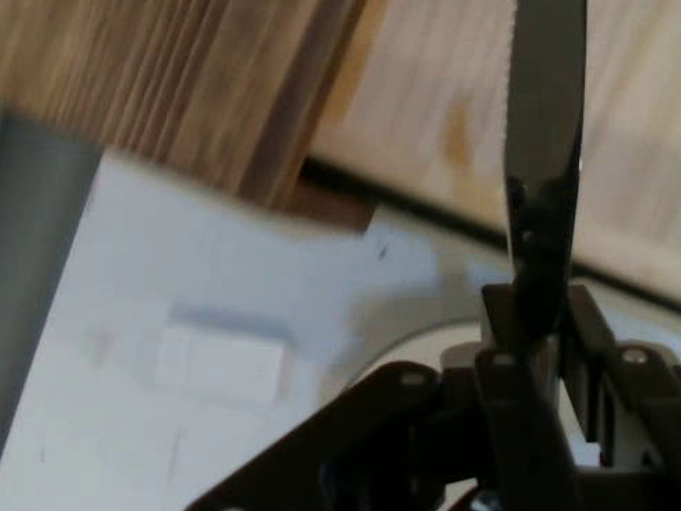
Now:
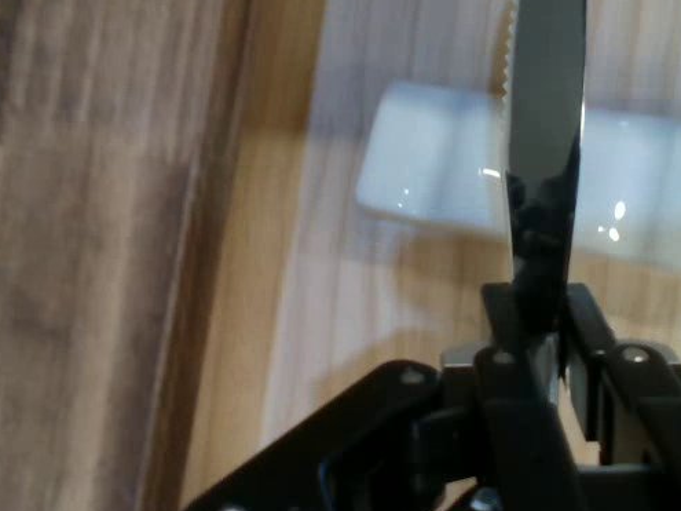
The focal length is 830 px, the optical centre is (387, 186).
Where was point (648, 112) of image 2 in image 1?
out of view
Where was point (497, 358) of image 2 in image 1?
on the gripper
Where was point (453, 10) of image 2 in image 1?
out of view
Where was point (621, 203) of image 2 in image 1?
out of view
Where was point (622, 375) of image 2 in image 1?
on the gripper
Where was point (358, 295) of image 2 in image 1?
out of view
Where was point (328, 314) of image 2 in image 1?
out of view
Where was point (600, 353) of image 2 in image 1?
on the gripper
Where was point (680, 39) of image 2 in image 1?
out of view
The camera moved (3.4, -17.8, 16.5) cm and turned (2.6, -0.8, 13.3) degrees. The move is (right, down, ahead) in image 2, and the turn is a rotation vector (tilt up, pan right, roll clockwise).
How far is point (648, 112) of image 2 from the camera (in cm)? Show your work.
Match in image 1: out of view, so can't triangulate
Depth by eye ≈ 26.0 cm
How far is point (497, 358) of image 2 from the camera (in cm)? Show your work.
Match in image 1: it moves with the camera, so can't triangulate
Depth by eye ≈ 14.0 cm
